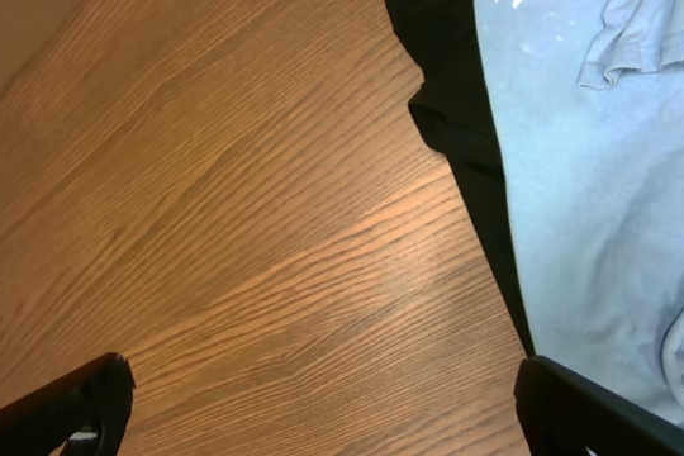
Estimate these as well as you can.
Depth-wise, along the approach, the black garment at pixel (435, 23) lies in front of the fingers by 27 cm.
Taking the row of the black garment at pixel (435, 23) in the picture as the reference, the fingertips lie below it.
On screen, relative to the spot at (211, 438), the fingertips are higher.
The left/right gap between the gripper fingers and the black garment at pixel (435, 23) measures 8 cm to the right.
